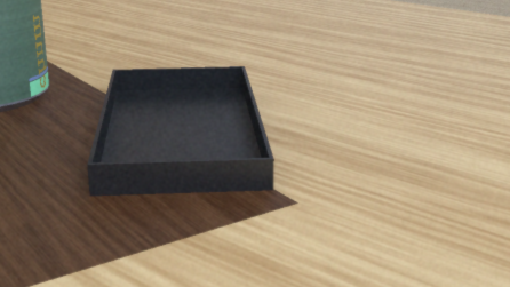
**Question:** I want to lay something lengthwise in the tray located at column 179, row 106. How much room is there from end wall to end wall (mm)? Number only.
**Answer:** 120

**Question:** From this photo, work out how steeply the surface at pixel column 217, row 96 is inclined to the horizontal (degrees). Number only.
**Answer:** 0

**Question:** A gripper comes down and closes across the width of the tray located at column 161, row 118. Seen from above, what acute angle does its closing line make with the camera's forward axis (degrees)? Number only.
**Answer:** 84

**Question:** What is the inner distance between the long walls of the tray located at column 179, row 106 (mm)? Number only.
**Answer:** 63

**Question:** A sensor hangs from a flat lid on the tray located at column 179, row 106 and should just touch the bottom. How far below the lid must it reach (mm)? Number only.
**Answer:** 11

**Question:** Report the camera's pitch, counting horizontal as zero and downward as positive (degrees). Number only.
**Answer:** 21

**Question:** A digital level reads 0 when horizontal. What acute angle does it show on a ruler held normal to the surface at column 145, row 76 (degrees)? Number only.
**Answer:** 1

